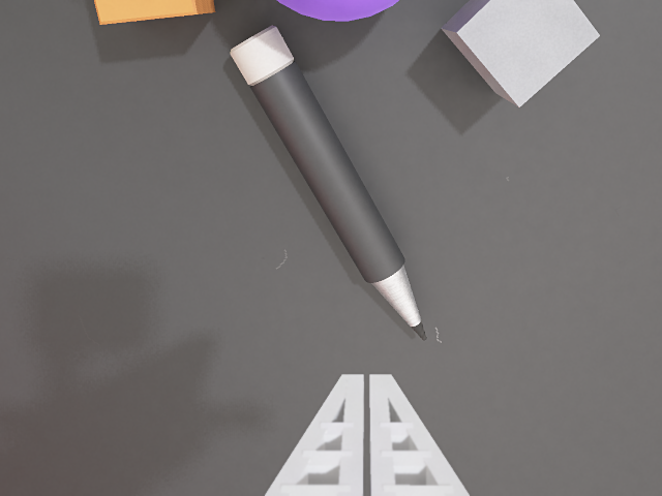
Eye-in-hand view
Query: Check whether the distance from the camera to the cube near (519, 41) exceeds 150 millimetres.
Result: yes
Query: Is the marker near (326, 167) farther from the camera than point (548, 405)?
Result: no
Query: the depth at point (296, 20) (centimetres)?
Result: 21.6 centimetres
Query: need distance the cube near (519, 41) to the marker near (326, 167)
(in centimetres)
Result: 7.8 centimetres
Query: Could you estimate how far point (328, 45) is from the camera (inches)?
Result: 8.6 inches
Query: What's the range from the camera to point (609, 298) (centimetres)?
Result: 25.7 centimetres
